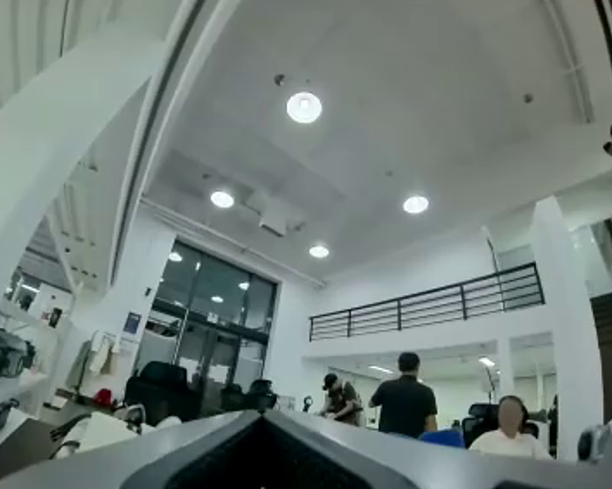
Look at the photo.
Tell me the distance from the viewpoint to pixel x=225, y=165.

~597.0 cm.

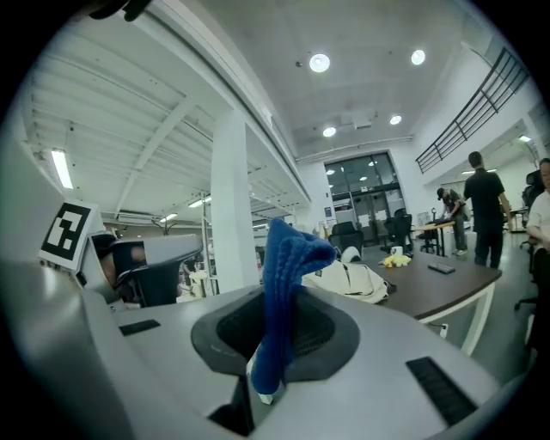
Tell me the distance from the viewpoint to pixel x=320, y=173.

~600.9 cm.

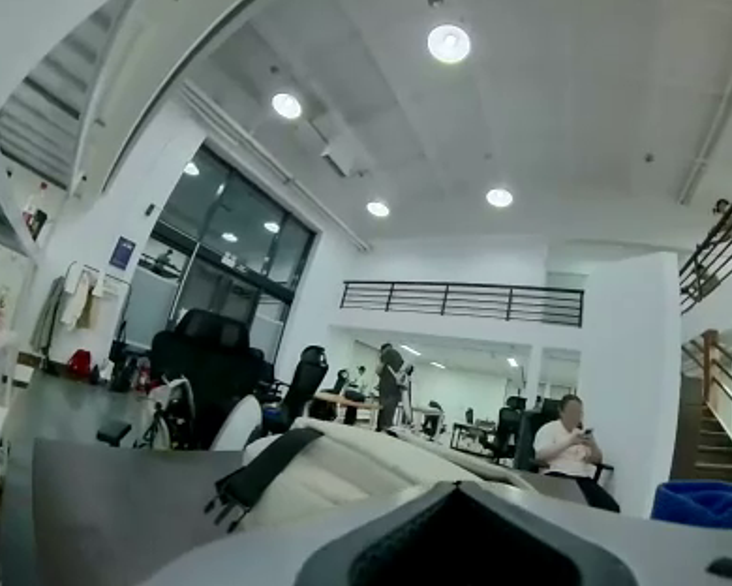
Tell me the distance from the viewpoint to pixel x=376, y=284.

~751.7 cm.

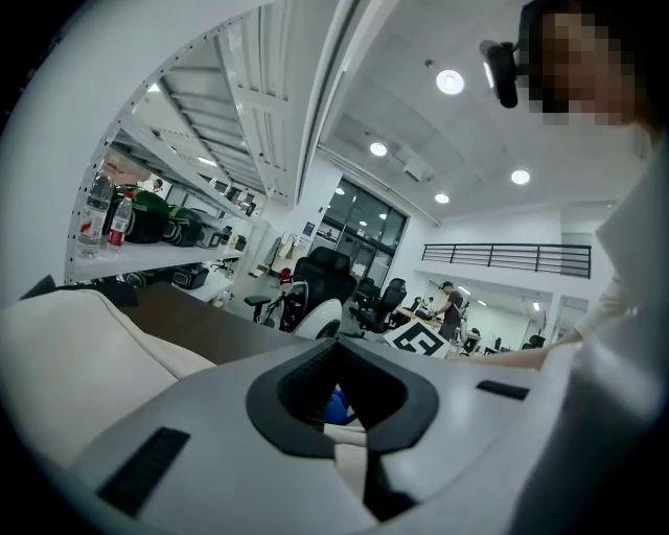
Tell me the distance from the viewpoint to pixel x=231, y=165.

~128.8 cm.

